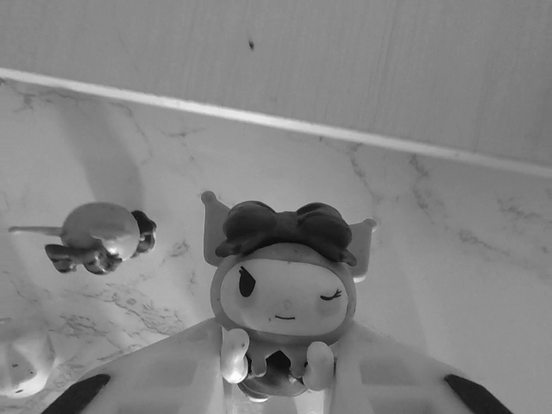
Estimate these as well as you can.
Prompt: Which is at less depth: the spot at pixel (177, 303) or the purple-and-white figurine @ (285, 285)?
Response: The purple-and-white figurine @ (285, 285)

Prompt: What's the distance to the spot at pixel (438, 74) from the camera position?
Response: About 13.6 centimetres

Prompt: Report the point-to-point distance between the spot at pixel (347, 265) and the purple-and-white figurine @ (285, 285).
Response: About 1.7 centimetres

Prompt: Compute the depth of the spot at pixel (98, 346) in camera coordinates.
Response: About 20.9 centimetres

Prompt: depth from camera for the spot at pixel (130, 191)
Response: About 21.2 centimetres

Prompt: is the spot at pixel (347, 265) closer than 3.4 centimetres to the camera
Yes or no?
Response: No

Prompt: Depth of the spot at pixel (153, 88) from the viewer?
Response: About 14.5 centimetres

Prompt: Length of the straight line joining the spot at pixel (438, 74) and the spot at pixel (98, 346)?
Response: About 23.6 centimetres

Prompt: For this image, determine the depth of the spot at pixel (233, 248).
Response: About 7.7 centimetres

